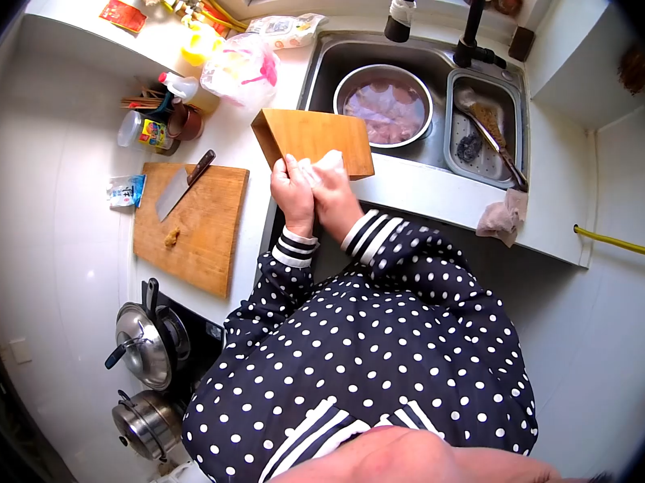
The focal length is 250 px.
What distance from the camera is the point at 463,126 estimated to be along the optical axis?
573mm

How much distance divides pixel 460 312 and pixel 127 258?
1.08 meters

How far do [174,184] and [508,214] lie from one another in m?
0.89

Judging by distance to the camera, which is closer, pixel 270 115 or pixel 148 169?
pixel 270 115

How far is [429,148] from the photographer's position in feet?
2.35

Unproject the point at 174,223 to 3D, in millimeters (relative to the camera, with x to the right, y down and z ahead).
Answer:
(-456, -57, 665)

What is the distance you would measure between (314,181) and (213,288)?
0.46 meters

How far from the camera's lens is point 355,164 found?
442 mm

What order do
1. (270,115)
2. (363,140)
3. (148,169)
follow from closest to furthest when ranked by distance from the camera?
(270,115), (363,140), (148,169)

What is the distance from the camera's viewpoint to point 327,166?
37.8 centimetres

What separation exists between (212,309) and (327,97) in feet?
2.35

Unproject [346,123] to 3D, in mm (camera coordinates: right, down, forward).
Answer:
(47, -224, 431)

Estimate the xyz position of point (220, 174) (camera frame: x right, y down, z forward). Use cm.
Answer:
(-26.9, -18.1, 60.2)

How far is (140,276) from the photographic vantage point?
0.79m

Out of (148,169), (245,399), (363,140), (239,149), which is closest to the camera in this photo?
(245,399)

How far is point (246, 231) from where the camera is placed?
0.65 meters

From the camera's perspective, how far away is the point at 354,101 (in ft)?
2.31

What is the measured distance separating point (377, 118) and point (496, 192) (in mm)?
426

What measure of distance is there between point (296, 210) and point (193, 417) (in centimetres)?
29.4

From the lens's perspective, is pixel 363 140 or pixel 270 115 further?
pixel 363 140

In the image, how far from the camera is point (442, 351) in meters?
0.22

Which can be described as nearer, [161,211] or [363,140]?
[363,140]

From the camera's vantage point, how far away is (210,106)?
24.50 inches
